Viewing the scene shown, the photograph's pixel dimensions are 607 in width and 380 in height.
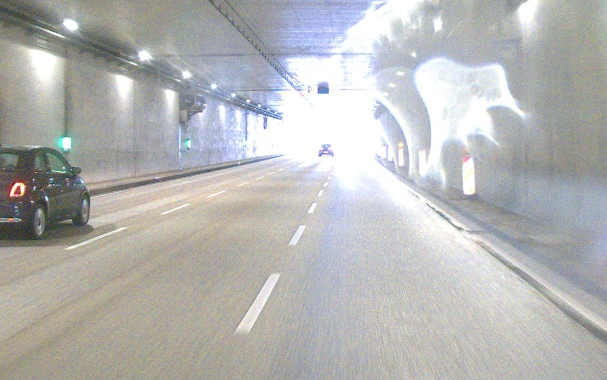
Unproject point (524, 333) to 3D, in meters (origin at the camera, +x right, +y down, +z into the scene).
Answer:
(1.87, 1.16, 6.80)

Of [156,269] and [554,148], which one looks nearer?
[156,269]

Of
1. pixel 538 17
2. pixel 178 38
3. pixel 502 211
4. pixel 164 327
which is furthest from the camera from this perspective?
pixel 178 38

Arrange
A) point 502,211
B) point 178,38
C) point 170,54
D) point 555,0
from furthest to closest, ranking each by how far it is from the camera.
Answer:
point 170,54 → point 178,38 → point 502,211 → point 555,0

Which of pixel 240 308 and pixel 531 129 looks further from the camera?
pixel 531 129

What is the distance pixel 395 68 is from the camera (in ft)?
132

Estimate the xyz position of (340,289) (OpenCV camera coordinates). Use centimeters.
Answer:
(41, 103, 890)

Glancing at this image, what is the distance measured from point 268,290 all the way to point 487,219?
8.00m

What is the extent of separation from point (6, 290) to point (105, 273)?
136cm

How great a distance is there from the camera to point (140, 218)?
58.4ft

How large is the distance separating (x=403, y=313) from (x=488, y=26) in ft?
46.1

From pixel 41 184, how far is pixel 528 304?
8.53 metres

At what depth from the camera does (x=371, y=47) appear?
3155cm

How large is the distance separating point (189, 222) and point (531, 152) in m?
7.05

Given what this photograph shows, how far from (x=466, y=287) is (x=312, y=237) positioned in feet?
18.2

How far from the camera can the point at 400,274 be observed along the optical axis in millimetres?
10128

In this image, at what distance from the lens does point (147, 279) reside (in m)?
9.70

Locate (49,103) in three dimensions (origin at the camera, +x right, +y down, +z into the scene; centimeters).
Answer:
(-757, -247, 2489)

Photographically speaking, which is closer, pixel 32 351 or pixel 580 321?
pixel 32 351

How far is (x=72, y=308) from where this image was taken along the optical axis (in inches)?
317

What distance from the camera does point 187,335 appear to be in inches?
273

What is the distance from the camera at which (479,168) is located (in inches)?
860

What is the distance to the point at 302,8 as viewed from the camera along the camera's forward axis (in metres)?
22.4
